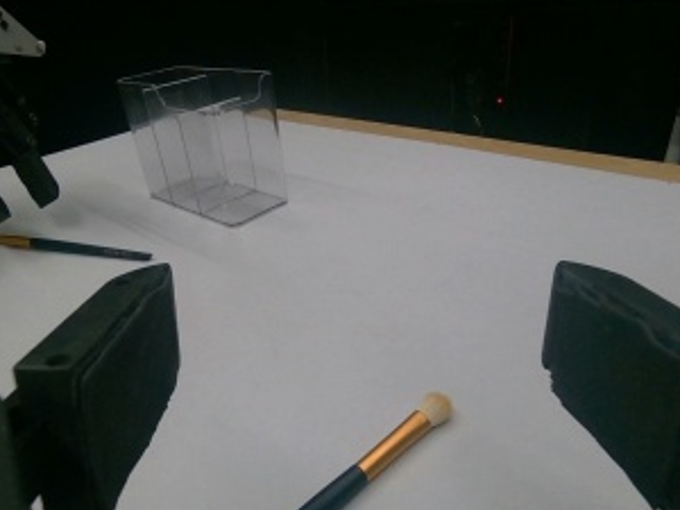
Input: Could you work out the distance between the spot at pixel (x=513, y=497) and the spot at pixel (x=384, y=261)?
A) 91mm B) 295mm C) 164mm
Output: C
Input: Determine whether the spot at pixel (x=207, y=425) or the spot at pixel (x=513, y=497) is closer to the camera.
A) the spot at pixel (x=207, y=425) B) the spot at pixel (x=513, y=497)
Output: B
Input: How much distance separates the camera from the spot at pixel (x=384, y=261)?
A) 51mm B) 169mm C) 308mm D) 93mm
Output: C
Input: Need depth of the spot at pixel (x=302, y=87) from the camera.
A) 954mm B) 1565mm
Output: B
